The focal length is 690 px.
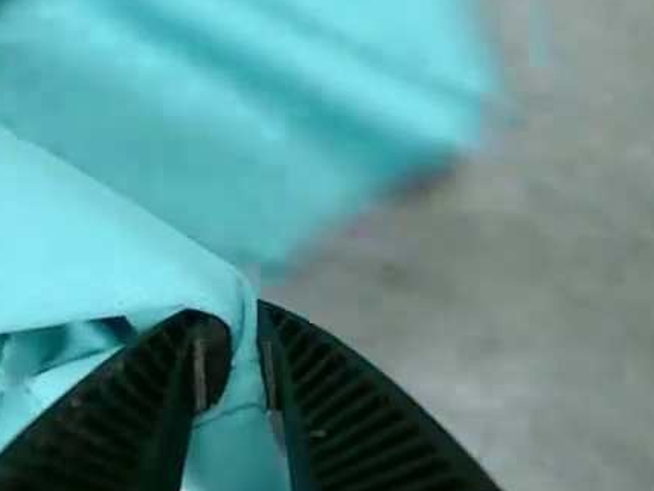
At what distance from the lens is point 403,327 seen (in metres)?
0.181

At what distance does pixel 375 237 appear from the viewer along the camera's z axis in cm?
17.5

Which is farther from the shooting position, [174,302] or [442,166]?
[442,166]

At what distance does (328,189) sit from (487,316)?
0.052 m

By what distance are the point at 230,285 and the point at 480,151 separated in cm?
7.5

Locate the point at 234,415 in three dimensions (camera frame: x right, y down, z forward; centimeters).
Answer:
(-1.8, 3.3, 13.4)

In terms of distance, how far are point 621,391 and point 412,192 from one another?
0.249ft

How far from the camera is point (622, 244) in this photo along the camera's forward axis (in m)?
0.179

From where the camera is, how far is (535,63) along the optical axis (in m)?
0.166

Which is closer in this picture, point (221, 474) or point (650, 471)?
point (221, 474)

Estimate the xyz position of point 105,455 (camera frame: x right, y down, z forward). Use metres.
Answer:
(-0.029, 0.027, 0.090)

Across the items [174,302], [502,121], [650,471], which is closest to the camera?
[174,302]

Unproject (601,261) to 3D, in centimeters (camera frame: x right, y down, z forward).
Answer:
(6.8, 0.4, 17.9)

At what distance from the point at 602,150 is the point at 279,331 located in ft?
0.321

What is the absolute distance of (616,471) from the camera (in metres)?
0.196

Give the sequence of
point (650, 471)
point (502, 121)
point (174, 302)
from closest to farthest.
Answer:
point (174, 302) < point (502, 121) < point (650, 471)

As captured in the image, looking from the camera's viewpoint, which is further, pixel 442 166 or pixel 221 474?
pixel 442 166

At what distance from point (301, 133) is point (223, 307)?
59 mm

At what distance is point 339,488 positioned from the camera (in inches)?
3.43

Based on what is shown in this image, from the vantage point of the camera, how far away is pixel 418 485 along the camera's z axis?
0.283 ft

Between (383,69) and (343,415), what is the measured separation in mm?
95

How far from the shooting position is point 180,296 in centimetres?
12.6

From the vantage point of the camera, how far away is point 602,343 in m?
0.186
